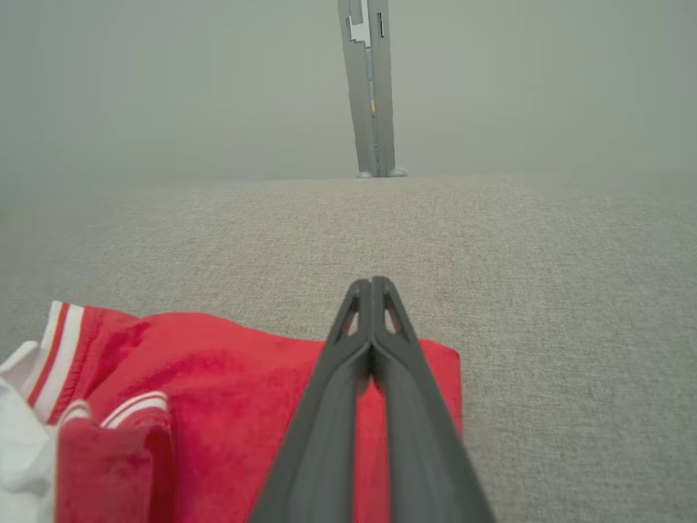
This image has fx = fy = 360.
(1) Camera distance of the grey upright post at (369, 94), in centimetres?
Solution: Roughly 63.5 centimetres from the viewpoint.
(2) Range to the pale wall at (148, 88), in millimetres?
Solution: Roughly 689 millimetres.
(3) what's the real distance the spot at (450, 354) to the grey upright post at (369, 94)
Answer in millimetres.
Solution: That's roughly 572 millimetres.
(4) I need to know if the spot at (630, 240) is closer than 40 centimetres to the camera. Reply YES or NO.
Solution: YES
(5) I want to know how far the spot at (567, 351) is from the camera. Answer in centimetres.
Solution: The camera is 18.9 centimetres from the spot at (567, 351).
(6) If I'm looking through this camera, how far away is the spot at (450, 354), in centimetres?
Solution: 17.8 centimetres from the camera.
